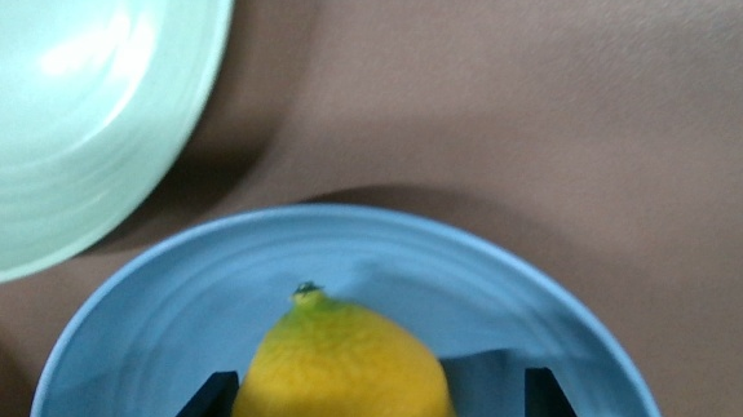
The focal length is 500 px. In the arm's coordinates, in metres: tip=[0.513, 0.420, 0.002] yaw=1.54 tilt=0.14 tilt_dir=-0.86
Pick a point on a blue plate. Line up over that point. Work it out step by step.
Blue plate: at (516, 296)
Where the gripper would land: (384, 375)
Error right in the image ≈ 0.041 m
Error up in the image ≈ 0.035 m
Image right, in the arm's axes = (cos(yaw), sin(yaw)) = (cos(1.54), sin(1.54)) = (0.031, 1.000)
Image up, in the arm's axes = (-sin(yaw), cos(yaw)) = (-1.000, 0.031)
Move = error right * image right + error up * image up = 0.041 * (0.031, 1.000) + 0.035 * (-1.000, 0.031) = (-0.034, 0.042) m
New position = tip + move = (0.513, 0.420) + (-0.034, 0.042) = (0.479, 0.462) m
Distance to move = sqrt((-0.034)^2 + 0.042^2) = 0.054 m
Already lined up (within 0.02 m)? 0.054 >= 0.02, so no
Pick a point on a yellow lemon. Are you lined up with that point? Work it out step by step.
Yellow lemon: at (348, 402)
Where the gripper would land: (384, 375)
Error right in the image ≈ 0.000 m
Error up in the image ≈ 0.022 m, ignoring height (the point only appears below the landing spot because of the viewpoint)
Image right, in the arm's axes = (cos(yaw), sin(yaw)) = (cos(1.54), sin(1.54)) = (0.031, 1.000)
Image up, in the arm's axes = (-sin(yaw), cos(yaw)) = (-1.000, 0.031)
Move = error right * image right + error up * image up = 0.000 * (0.031, 1.000) + 0.022 * (-1.000, 0.031) = (-0.022, 0.001) m
New position = tip + move = (0.513, 0.420) + (-0.022, 0.001) = (0.491, 0.421) m
Distance to move = sqrt((-0.022)^2 + 0.001^2) = 0.022 m
Lined up (within 0.02 m)? 0.022 >= 0.02, so no
